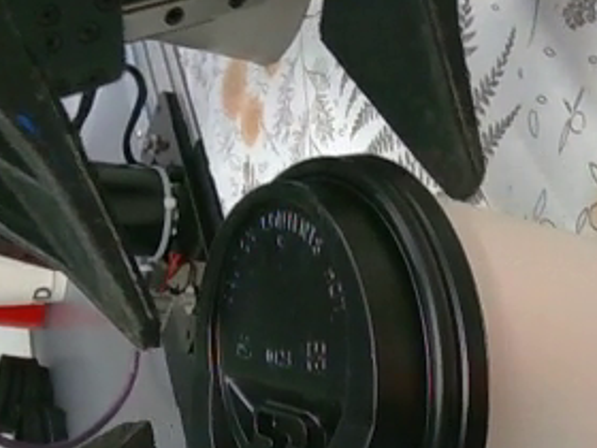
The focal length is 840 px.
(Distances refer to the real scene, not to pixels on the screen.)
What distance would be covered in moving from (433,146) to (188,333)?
14.65 inches

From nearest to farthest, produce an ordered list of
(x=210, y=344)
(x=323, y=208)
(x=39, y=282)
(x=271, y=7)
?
(x=323, y=208), (x=210, y=344), (x=271, y=7), (x=39, y=282)

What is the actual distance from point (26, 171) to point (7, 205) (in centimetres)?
2.5

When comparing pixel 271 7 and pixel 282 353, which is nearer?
pixel 282 353

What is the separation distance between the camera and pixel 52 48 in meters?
0.220

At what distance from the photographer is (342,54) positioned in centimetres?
24.9

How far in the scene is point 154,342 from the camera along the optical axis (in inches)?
7.18

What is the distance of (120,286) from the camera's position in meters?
0.176

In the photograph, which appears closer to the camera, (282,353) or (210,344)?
(282,353)

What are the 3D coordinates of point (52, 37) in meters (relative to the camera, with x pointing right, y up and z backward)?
(-0.059, 0.044, -0.218)

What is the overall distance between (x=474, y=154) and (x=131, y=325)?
96mm

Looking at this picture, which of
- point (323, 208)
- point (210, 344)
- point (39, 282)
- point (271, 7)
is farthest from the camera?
point (39, 282)

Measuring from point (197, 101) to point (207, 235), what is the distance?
9.4 centimetres

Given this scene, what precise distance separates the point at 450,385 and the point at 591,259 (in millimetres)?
59

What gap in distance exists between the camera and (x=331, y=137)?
1.349ft

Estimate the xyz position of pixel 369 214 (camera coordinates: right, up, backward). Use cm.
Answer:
(1.3, 0.2, -15.0)

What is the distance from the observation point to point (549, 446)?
14.7 cm

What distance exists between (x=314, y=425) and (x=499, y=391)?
3.6cm

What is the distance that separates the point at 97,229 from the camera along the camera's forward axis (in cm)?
17.5

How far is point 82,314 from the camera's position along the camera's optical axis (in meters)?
0.857

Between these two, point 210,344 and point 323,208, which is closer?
point 323,208

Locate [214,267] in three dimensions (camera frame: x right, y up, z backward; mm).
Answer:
(-19, -10, -193)

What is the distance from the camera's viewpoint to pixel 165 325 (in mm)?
620
